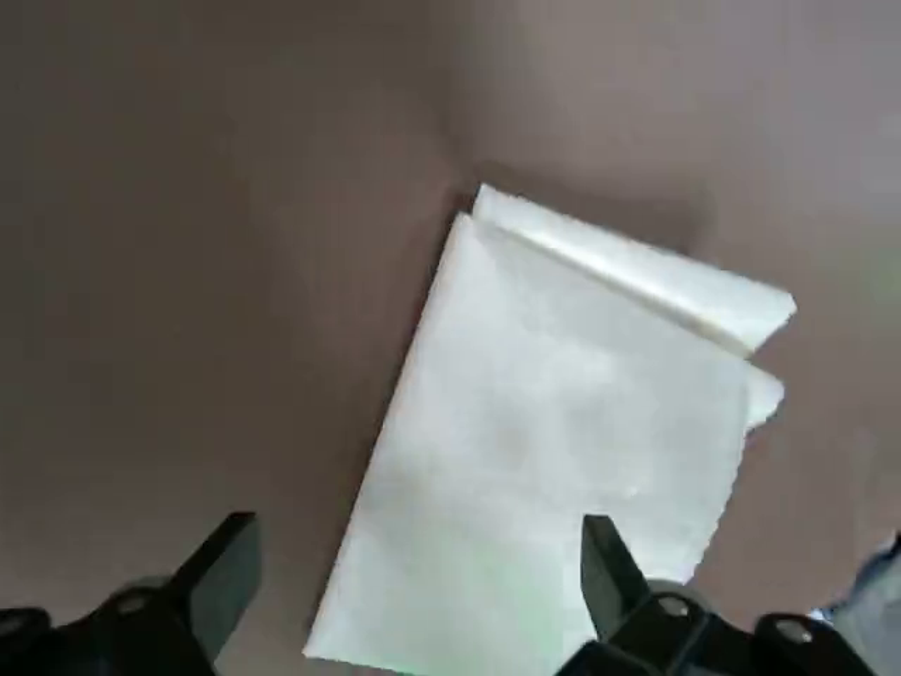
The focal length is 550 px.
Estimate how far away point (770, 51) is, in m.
0.290
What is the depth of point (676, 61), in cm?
26.7
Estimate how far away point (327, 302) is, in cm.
23.5
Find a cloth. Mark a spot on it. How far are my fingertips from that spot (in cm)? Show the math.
Where the fingertips would meet: at (424, 523), depth ≈ 15.6 cm
Cloth: at (577, 379), depth ≈ 25.0 cm
Forward = object depth - fingertip depth = 25.0 - 15.6 = 9.4 cm
Right of the fingertips ≈ 6.5 cm
Down from the fingertips ≈ -3.5 cm
Distance = √(forward² + right² + down²) = √(9.4² + 6.5² + (-3.5)²) = 12.0 cm
